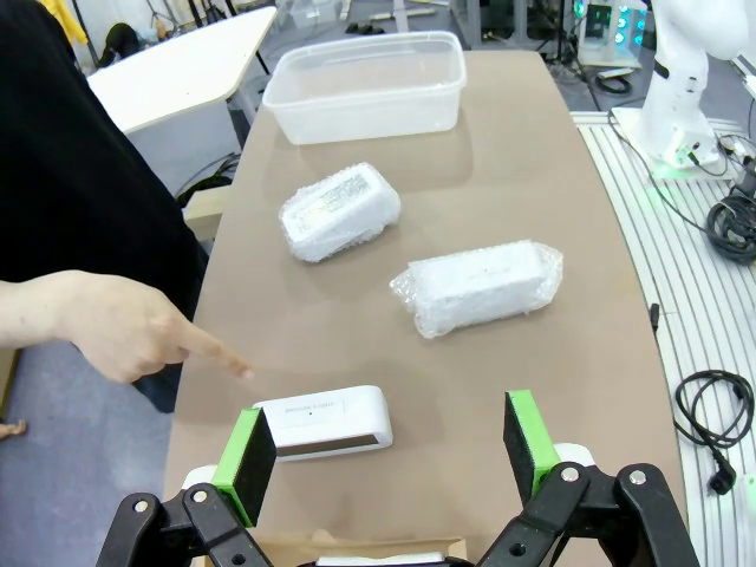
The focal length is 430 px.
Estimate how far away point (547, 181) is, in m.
0.59
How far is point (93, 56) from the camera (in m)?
3.21
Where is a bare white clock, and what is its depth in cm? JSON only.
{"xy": [323, 421], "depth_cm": 38.6}
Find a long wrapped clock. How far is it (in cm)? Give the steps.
Location: (477, 284)
Endpoints: (406, 304), (562, 262)
Size in pixels = √((562 − 406)² + (304 − 262)²) = 162 px
True size ≈ 17.1 cm
Distance = focal length × true size / size in pixels = 430 × 17.1 / 162 = 45.4 cm
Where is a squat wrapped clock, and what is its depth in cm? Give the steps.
Location: (339, 210)
Endpoints: (284, 235), (393, 189)
Size in pixels = √((393 − 284)² + (235 − 189)²) = 118 px
True size ≈ 15.2 cm
Distance = focal length × true size / size in pixels = 430 × 15.2 / 118 = 55.4 cm
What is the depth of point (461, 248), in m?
0.55
